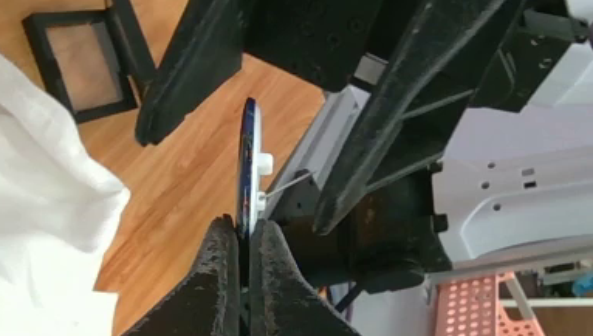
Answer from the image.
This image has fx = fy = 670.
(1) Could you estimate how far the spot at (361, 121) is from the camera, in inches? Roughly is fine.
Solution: 7 inches
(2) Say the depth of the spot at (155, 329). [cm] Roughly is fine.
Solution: 9 centimeters
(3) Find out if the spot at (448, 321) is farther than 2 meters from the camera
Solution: no
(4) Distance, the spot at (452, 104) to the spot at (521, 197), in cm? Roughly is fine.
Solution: 28 centimeters
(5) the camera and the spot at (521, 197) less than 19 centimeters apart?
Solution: no
